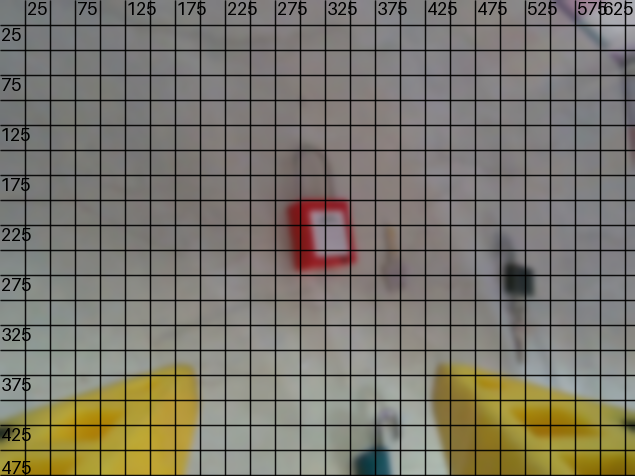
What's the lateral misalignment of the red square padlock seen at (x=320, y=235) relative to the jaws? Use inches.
0.2 to the right
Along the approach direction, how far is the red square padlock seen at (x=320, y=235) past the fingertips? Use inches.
6.4
